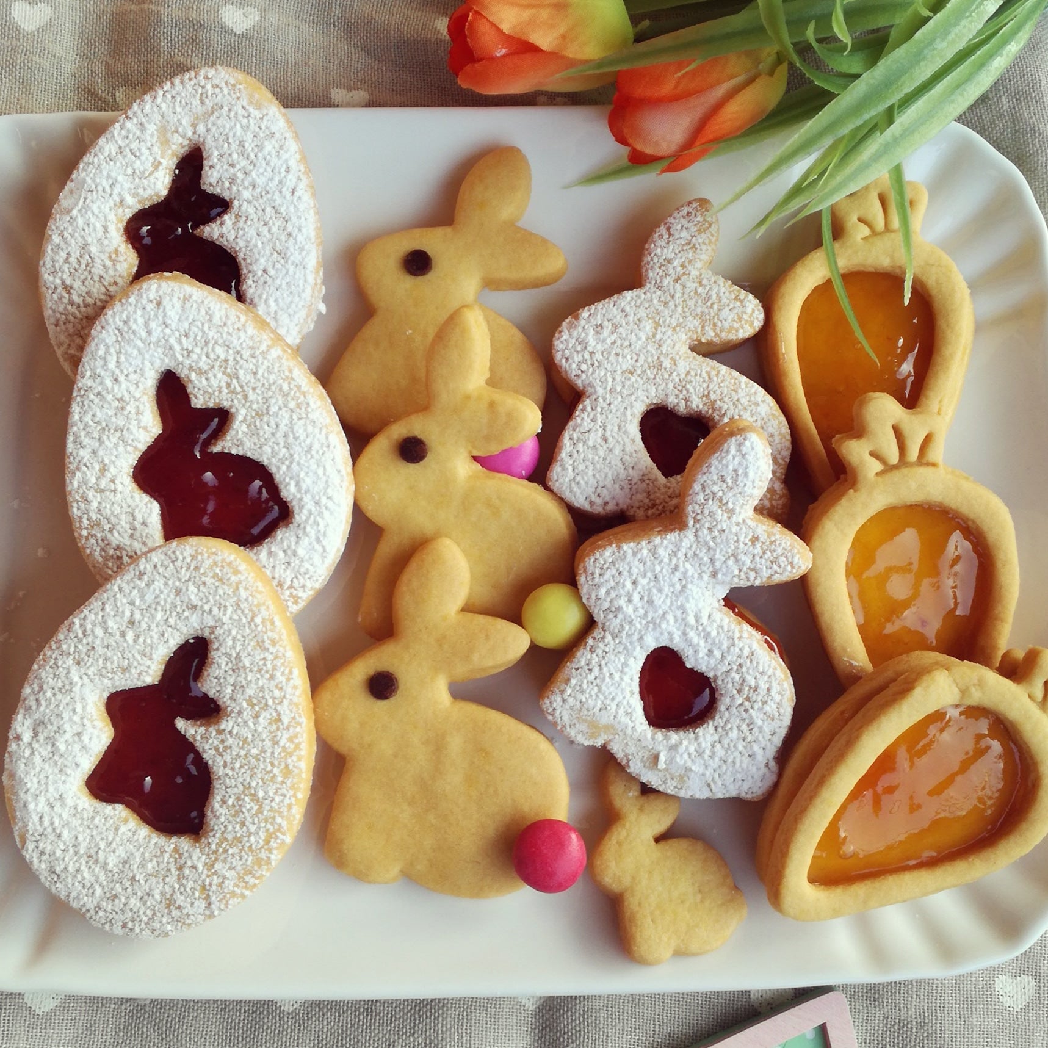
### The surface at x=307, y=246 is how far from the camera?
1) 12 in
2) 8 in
1) 12 in

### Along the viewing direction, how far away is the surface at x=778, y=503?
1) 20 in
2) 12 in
2) 12 in

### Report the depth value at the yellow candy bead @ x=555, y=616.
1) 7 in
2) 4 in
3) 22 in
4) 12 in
4) 12 in

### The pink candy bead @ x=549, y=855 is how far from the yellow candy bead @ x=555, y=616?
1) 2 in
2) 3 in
1) 2 in

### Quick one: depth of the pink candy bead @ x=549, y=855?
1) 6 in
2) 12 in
2) 12 in

